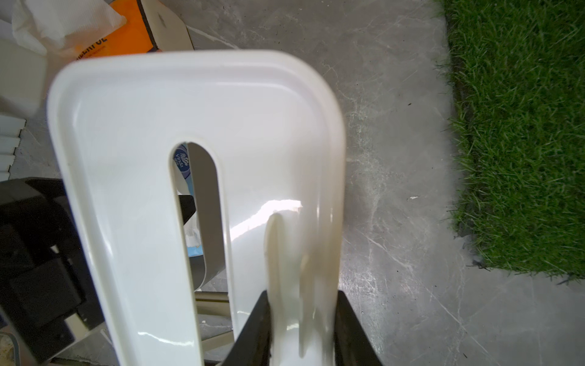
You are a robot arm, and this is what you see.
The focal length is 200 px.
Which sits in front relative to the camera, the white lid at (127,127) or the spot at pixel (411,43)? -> white lid at (127,127)
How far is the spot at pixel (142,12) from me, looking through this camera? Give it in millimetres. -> 234
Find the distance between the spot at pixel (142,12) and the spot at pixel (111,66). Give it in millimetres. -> 229
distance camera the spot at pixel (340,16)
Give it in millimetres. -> 260
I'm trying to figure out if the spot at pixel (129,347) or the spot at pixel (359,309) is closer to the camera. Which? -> spot at pixel (129,347)
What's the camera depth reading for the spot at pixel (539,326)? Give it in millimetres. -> 214
